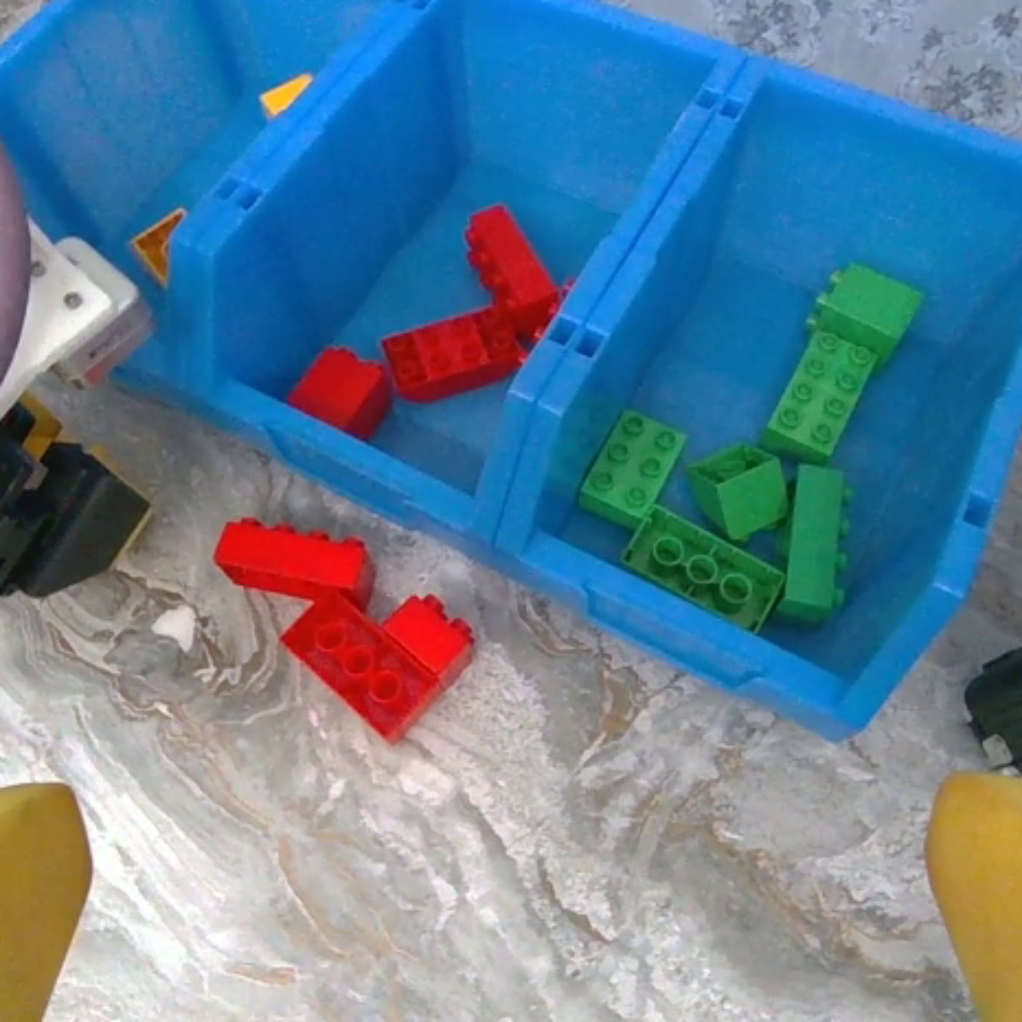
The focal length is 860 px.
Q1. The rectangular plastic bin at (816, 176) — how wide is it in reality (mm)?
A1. Close to 153 mm.

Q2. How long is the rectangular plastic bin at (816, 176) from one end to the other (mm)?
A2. Roughly 247 mm at its longest.

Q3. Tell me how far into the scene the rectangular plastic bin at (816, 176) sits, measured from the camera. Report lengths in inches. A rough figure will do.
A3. That's 15 in.

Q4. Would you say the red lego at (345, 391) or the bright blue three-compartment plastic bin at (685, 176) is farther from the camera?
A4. The red lego, by depth.

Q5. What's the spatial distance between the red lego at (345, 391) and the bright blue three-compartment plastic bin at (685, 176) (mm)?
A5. ~173 mm

